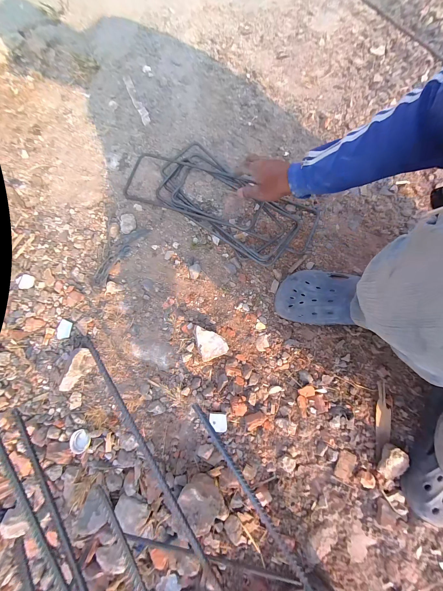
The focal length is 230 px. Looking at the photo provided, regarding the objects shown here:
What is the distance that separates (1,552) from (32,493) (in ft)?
0.35

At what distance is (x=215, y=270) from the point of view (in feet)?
1.78

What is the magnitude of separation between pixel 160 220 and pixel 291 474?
62.7cm

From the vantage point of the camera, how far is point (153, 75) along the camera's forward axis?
2.198 feet

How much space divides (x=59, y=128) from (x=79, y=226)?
328mm

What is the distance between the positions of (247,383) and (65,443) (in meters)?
0.38

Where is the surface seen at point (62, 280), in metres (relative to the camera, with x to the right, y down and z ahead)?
(-0.378, -0.035, 0.543)

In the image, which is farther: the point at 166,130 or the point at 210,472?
the point at 166,130

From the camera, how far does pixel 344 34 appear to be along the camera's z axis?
71.3 centimetres

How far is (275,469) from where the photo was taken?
1.441 ft

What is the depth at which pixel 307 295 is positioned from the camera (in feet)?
1.52

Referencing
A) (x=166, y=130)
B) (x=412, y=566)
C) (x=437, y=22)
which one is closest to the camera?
(x=412, y=566)

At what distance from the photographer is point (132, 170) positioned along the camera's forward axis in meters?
0.61

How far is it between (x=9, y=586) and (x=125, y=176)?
0.86 metres

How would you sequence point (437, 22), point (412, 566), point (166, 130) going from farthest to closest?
point (437, 22) > point (166, 130) > point (412, 566)

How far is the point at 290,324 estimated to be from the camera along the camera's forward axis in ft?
1.64

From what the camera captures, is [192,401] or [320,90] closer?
[192,401]

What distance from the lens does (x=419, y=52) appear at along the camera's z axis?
2.251 feet

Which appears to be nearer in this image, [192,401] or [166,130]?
[192,401]

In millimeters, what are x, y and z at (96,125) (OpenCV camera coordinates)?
(-356, -484, 651)

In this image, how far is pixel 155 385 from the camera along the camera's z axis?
479 millimetres

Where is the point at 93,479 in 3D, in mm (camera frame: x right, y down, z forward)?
(-248, 356, 441)

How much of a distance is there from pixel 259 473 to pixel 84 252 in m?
0.62
